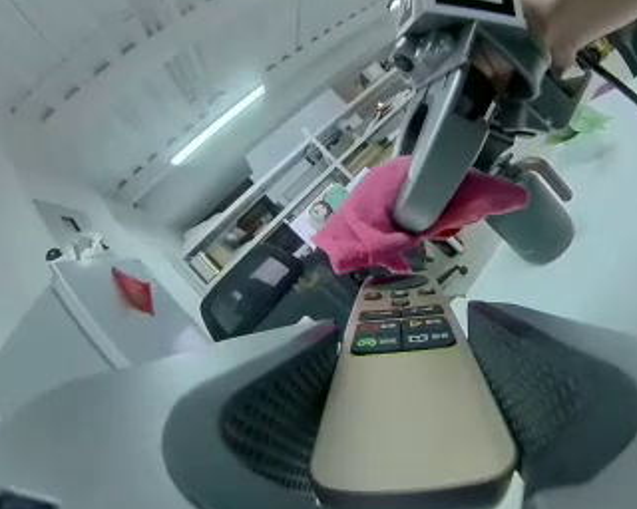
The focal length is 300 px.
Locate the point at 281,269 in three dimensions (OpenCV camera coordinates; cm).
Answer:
(-11.8, 4.9, 100.9)

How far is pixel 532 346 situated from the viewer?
0.200ft

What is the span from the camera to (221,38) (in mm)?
2292

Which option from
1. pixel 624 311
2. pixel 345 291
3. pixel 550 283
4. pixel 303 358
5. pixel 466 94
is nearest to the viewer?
pixel 303 358

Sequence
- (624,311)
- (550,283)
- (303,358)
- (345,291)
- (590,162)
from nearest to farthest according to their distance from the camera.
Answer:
1. (303,358)
2. (624,311)
3. (550,283)
4. (590,162)
5. (345,291)

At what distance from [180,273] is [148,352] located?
2.595m

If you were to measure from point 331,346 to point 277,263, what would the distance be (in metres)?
0.915

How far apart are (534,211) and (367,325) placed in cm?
49.8

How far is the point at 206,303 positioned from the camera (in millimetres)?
983

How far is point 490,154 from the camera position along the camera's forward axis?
19.3cm

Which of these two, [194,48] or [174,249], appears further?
[174,249]

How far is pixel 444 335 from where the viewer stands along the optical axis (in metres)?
0.105

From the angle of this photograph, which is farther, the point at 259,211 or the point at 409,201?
the point at 259,211

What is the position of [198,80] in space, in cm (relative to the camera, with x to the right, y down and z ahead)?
(-126.2, -158.9, 260.6)

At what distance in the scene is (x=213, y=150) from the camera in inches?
147.31

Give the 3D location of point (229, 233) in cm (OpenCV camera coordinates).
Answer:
(-111.2, -23.4, 388.9)

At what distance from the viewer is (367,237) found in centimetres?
16.4

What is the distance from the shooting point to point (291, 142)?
4043 mm

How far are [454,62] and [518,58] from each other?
37mm

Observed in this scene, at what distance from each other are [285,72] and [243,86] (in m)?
0.612

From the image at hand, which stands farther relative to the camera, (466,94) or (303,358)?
(466,94)

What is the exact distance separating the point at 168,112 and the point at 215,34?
3.070 ft

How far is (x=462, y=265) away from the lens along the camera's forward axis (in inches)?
88.93
